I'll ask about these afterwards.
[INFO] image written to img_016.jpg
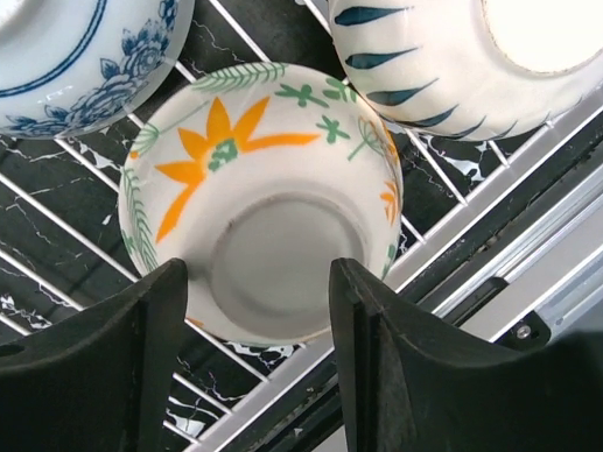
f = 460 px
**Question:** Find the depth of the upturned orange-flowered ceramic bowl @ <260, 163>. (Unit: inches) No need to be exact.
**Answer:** 5 inches

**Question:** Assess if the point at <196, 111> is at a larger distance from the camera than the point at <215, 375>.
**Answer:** nope

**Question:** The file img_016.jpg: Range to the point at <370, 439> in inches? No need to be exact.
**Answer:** 3 inches

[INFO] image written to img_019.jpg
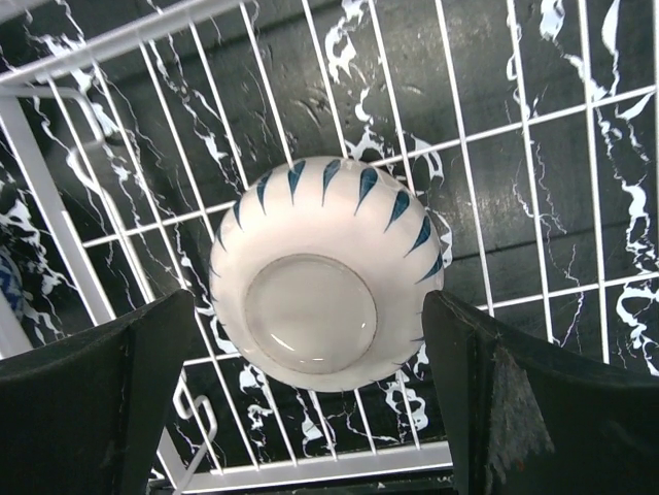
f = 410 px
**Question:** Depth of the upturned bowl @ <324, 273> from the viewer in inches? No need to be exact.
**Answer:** 6 inches

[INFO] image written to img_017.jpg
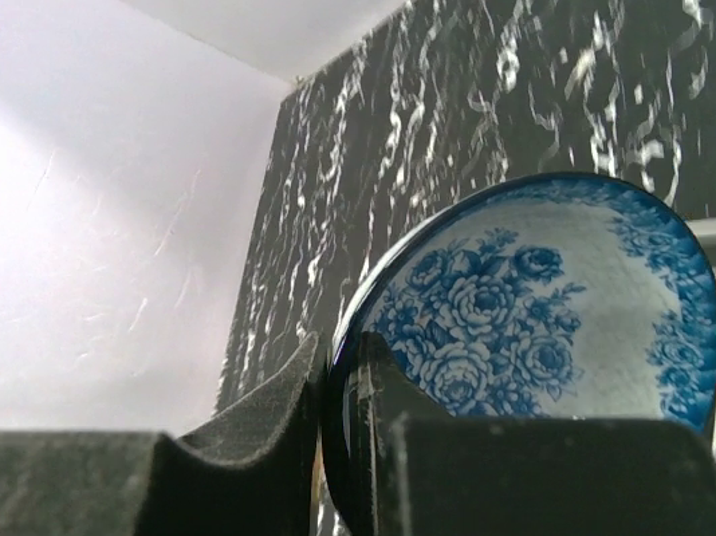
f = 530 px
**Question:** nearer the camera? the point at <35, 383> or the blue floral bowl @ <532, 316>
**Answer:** the blue floral bowl @ <532, 316>

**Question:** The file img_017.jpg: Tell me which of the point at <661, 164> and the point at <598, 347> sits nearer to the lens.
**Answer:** the point at <598, 347>

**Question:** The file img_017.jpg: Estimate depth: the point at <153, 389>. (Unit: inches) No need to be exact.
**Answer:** 34 inches

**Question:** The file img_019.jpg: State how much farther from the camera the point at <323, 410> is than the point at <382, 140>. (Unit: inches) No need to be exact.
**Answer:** 3 inches

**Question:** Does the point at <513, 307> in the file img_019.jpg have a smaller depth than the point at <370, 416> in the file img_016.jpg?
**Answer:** nope

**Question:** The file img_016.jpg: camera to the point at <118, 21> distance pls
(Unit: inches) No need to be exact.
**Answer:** 5 inches

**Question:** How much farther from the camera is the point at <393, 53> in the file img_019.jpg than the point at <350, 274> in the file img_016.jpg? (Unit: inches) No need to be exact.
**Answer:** 3 inches

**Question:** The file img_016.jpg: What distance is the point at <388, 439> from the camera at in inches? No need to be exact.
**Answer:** 3 inches

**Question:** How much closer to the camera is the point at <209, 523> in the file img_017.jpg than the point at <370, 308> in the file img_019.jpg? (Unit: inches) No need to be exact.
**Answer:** 4 inches

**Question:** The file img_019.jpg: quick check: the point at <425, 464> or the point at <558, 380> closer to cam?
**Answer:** the point at <558, 380>

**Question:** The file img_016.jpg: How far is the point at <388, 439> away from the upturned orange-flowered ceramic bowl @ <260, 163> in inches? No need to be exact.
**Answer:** 3 inches

